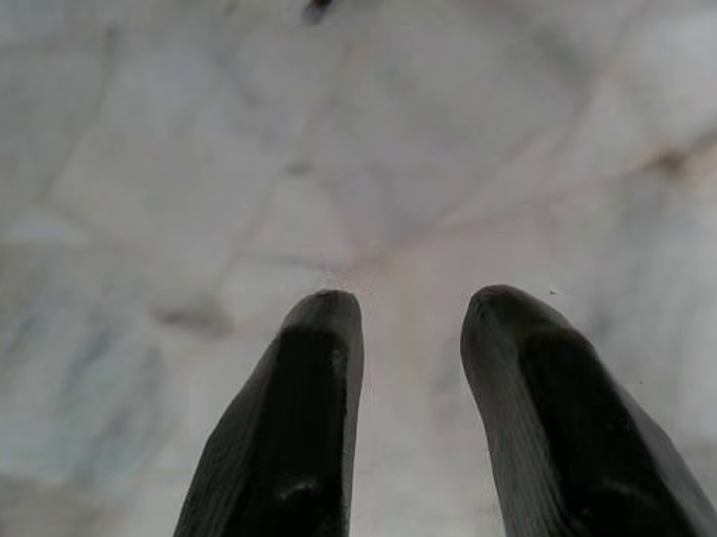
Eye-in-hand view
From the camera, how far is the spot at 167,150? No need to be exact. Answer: roughly 856 mm
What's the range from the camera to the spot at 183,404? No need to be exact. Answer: roughly 796 mm
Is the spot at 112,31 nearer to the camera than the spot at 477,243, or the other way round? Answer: the spot at 477,243
